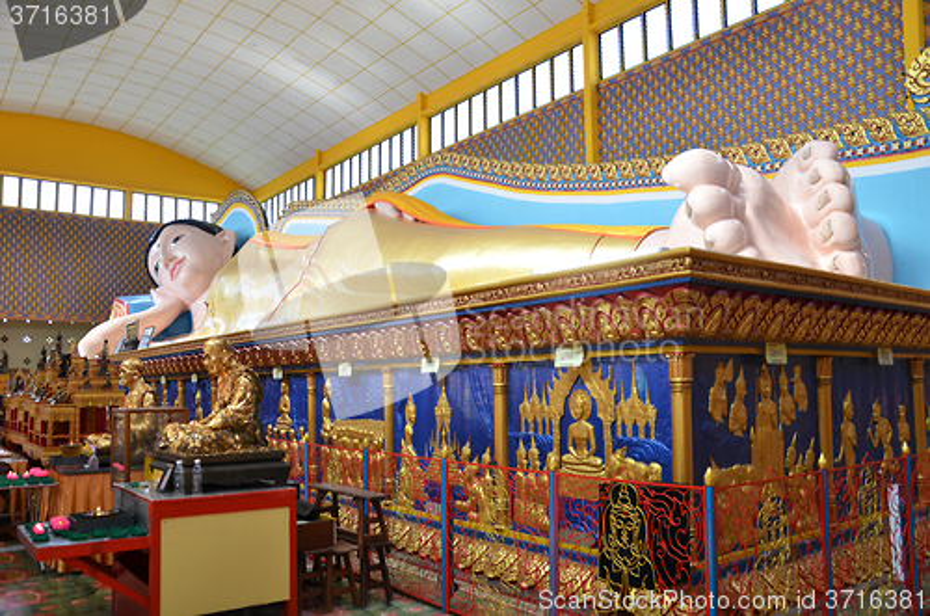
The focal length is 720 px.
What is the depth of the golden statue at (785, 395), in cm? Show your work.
Opposite edges: (783, 366), (785, 425)
Physical size ≈ 34.4 cm
Apparent size = √((785 − 783)² + (425 − 366)²) = 59 px
Depth = focal length × physical size / apparent size = 720 × 34.4 / 59 = 419.8 cm
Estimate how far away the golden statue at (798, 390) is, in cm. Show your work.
Opposite edges: (795, 364), (802, 411)
Physical size ≈ 28.3 cm
Apparent size = √((802 − 795)² + (411 − 364)²) = 48 px
Depth = focal length × physical size / apparent size = 720 × 28.3 / 48 = 424.5 cm
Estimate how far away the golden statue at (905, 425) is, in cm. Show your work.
Opposite edges: (902, 404), (902, 447)
Physical size ≈ 31.0 cm
Apparent size = 447 − 404 = 43 px
Depth = focal length × physical size / apparent size = 720 × 31.0 / 43 = 519.1 cm
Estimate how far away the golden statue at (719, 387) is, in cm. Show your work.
Opposite edges: (730, 359), (721, 423)
Physical size ≈ 33.6 cm
Apparent size = √((730 − 721)² + (423 − 359)²) = 65 px
Depth = focal length × physical size / apparent size = 720 × 33.6 / 65 = 372.2 cm
